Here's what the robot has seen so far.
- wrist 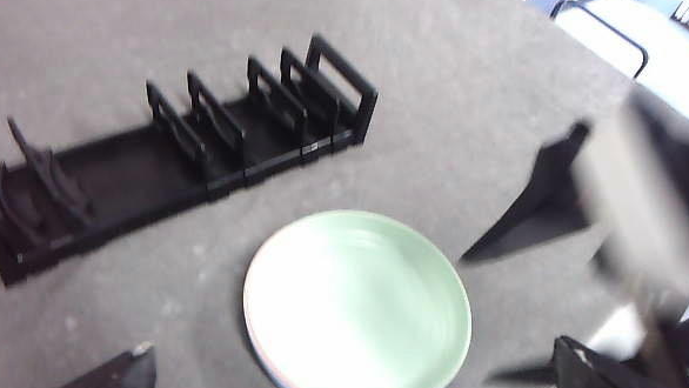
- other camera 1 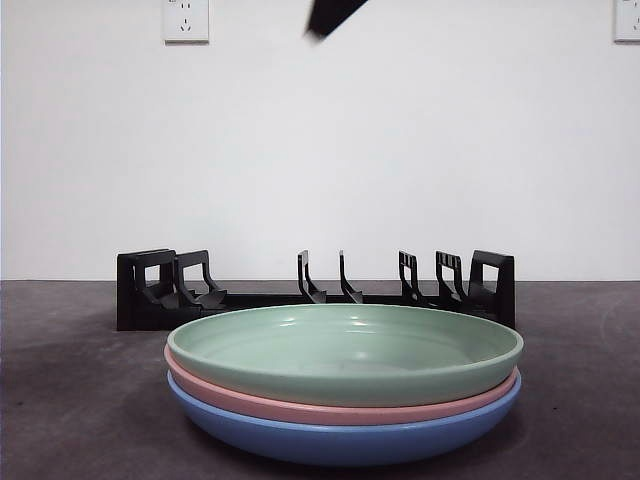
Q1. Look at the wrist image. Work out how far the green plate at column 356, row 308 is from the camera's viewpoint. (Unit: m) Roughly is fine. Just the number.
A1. 0.51

